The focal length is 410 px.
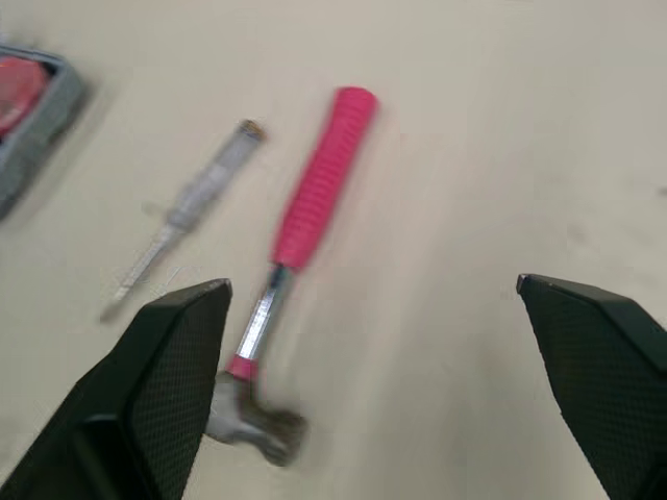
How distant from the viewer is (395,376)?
0.16 meters

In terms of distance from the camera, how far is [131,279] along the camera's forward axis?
7.82 inches

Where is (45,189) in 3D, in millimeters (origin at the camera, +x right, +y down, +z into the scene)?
(-169, -39, 237)

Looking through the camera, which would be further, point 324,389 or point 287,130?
point 287,130

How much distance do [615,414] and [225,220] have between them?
6.89 inches

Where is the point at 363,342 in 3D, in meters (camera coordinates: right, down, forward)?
(0.013, 0.037, 0.170)

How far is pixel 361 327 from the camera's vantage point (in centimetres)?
17.2

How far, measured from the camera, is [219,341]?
96mm

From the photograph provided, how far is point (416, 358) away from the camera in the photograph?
16.0 cm

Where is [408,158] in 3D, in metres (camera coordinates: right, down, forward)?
(0.037, -0.047, 0.200)

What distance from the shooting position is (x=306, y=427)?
0.16 meters

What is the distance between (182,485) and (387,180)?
15.7 centimetres

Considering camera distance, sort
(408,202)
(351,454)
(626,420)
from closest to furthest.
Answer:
(626,420) → (351,454) → (408,202)

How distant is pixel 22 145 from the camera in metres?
0.23

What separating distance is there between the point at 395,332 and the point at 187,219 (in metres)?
0.12

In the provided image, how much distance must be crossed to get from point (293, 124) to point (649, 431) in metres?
0.20

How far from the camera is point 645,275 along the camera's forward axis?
15.6 cm

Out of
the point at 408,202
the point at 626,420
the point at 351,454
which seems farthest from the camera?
the point at 408,202

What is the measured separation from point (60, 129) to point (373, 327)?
0.762ft

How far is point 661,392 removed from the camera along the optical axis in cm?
5.8

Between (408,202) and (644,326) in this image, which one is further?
(408,202)

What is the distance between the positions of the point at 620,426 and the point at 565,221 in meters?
0.12

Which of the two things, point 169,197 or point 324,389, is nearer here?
point 324,389
